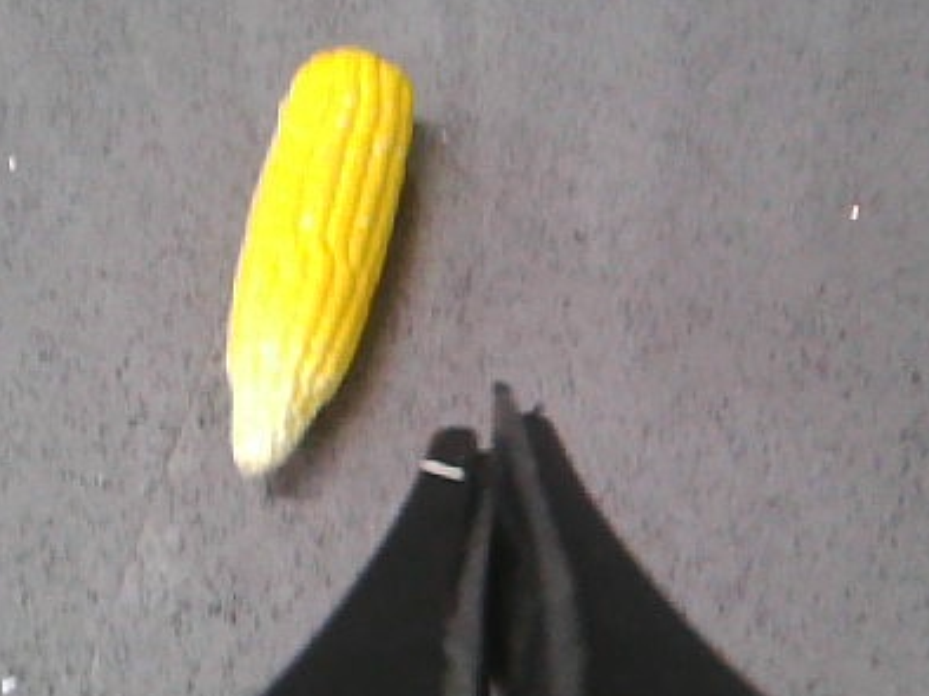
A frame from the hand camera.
gripper lateral delta to the corn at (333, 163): left 5.5 centimeters
fingertip plane to the corn: 28.3 centimeters
